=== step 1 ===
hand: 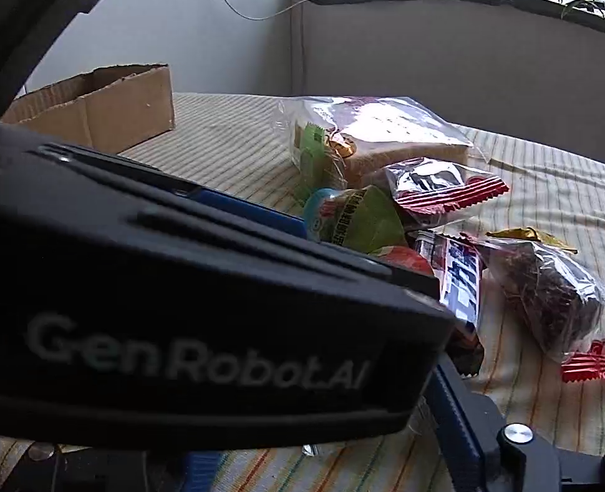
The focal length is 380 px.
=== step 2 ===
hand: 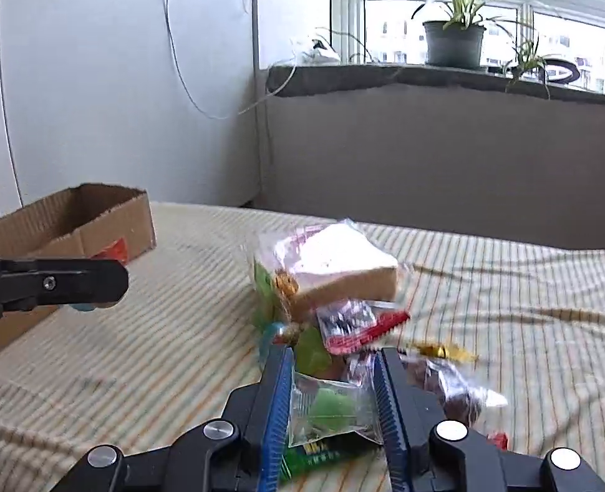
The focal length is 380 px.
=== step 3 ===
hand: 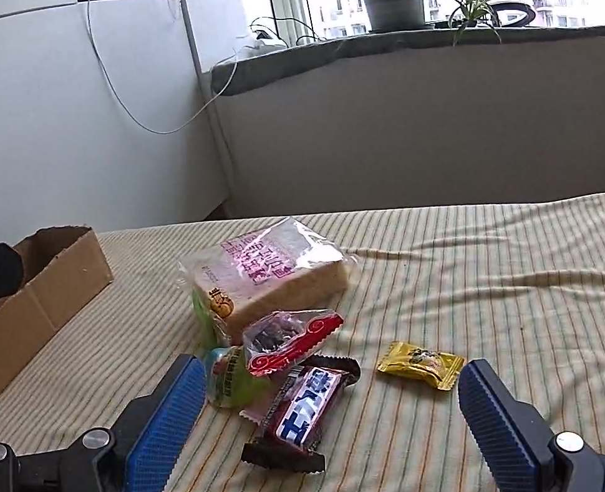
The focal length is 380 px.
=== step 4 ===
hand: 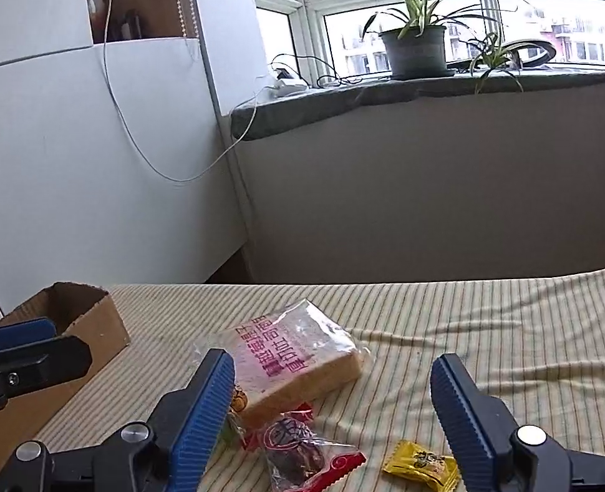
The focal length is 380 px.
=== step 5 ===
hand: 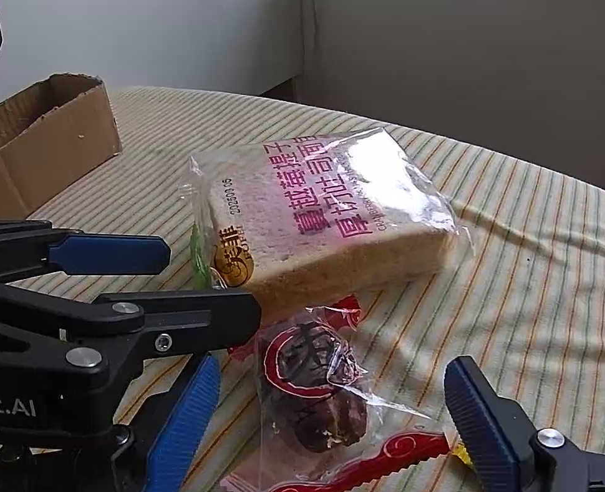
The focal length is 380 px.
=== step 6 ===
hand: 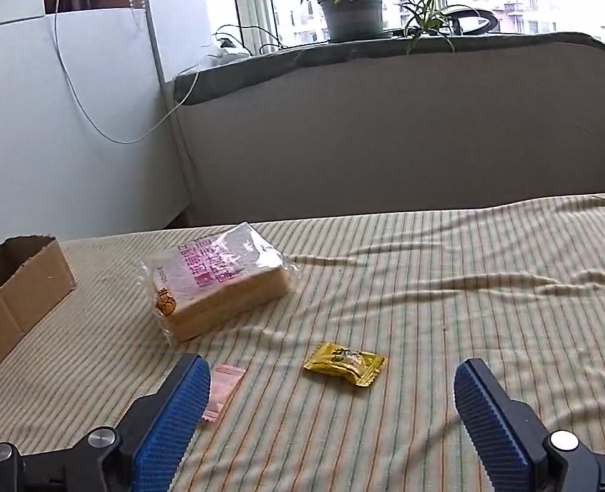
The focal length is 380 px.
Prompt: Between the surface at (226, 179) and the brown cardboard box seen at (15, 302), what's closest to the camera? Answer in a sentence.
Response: I'd say the brown cardboard box seen at (15, 302).

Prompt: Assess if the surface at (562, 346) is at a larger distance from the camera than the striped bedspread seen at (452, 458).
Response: Yes.

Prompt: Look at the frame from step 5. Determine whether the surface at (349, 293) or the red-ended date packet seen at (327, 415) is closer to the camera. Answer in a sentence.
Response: The red-ended date packet seen at (327, 415) is in front.

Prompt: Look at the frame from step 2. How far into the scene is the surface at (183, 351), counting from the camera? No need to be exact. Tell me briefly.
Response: About 25 cm from the camera.

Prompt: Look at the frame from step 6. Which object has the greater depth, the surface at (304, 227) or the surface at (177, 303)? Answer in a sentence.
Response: That's the surface at (304, 227).

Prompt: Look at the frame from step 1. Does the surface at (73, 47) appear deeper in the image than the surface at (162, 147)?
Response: Yes.

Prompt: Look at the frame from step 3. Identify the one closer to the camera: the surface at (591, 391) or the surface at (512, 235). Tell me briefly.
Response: Should be the surface at (591, 391).

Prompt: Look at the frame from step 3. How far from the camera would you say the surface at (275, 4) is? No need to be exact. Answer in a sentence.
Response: Its depth is about 130 cm.

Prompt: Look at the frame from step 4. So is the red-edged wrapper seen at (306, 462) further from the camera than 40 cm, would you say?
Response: No.

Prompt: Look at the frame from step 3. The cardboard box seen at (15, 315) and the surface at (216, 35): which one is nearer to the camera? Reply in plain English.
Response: The cardboard box seen at (15, 315), by the look of it.

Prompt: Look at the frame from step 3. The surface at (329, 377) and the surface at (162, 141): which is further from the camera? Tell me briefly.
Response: Farther: the surface at (162, 141)

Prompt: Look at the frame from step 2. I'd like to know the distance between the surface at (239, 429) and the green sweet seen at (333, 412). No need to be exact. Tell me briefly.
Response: Roughly 4 cm in a straight line.

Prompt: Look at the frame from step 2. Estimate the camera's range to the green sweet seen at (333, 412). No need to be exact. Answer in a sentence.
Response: It's 11 cm away.

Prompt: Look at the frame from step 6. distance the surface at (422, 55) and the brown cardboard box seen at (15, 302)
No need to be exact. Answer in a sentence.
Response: I get 76 cm.

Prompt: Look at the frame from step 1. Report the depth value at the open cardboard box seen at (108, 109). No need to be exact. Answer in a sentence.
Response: That's 27 cm.

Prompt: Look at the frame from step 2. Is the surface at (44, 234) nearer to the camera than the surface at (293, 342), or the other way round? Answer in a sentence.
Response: That's the surface at (293, 342).

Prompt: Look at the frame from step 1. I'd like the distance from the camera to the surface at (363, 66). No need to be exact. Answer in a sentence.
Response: The camera is 75 cm from the surface at (363, 66).

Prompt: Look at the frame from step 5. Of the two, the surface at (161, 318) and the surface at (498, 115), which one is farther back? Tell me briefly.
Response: Probably the surface at (498, 115).

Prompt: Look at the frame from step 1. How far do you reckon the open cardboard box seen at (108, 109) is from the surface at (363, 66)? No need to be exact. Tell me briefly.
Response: Approximately 61 cm.

